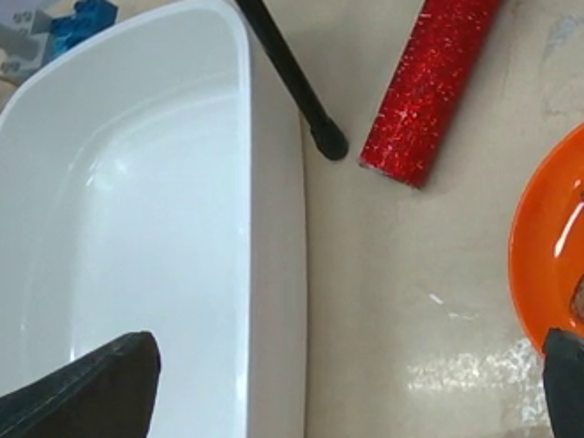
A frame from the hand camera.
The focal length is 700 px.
The real-world distance between the spot at pixel (57, 193) and the spot at pixel (34, 87) is approximately 0.09 metres.
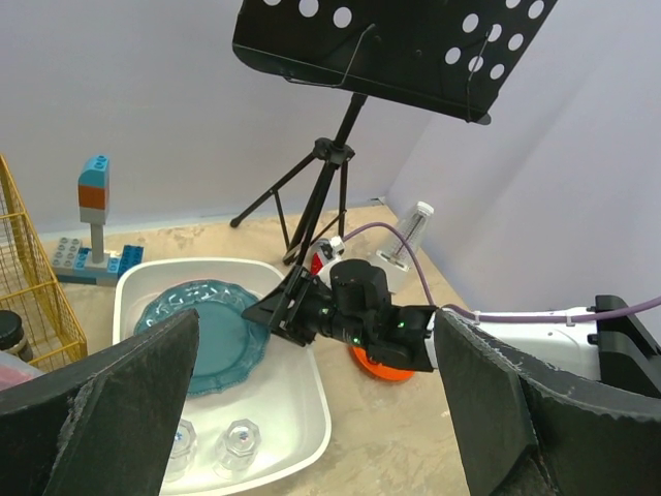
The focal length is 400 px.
The real-world distance between the spot at pixel (419, 477) and the spot at pixel (62, 101) is approximately 0.79 metres.
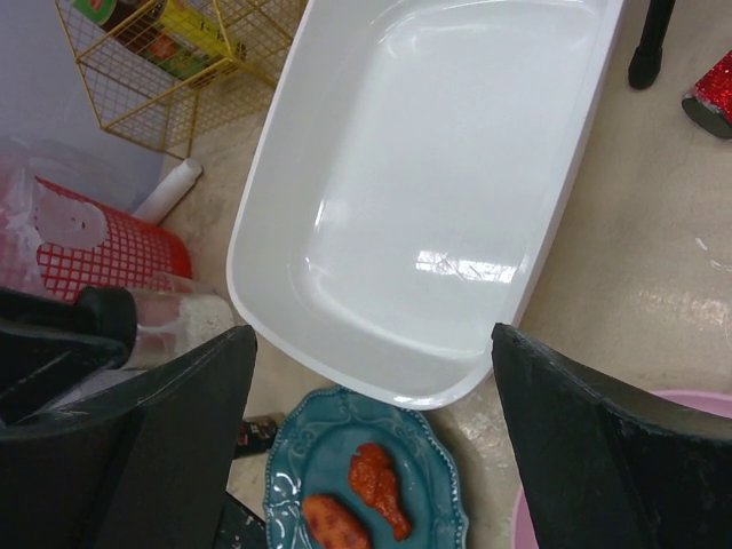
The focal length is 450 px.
The real-world distance between the spot at pixel (328, 301) and the spot at pixel (347, 435) is approximately 0.12 metres.
